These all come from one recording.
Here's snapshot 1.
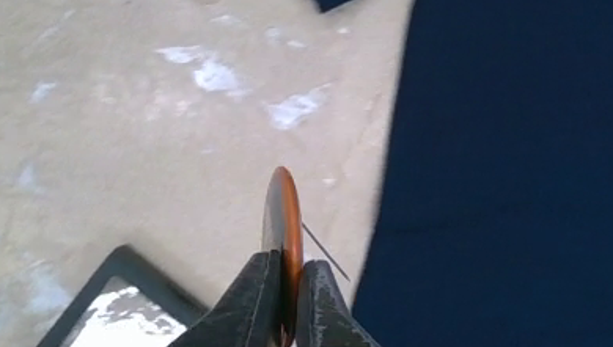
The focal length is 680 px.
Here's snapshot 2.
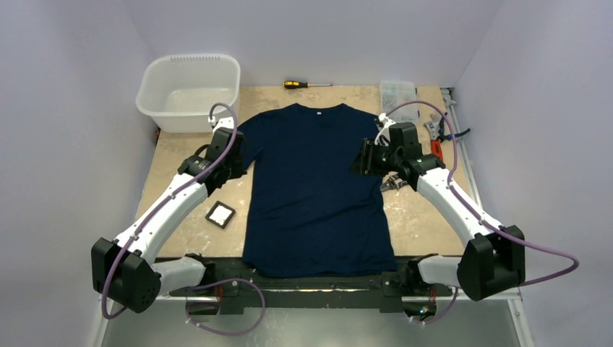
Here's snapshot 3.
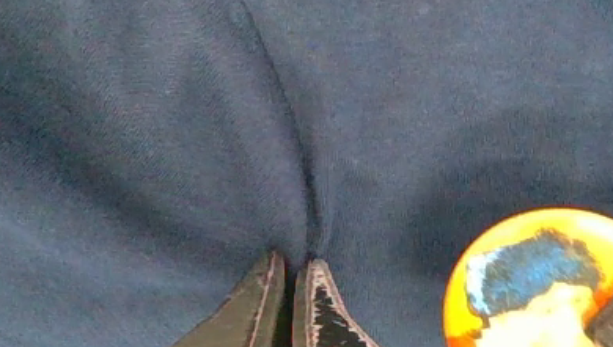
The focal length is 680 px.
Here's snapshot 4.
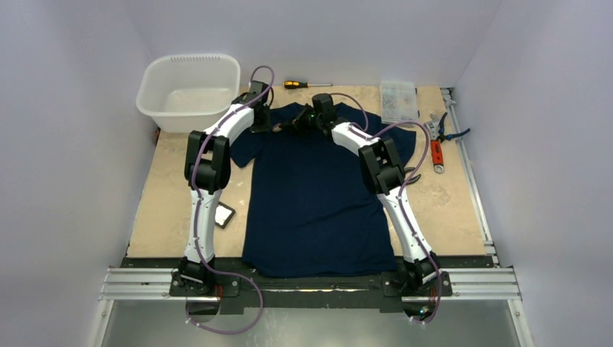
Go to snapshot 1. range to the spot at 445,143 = 0.291 m
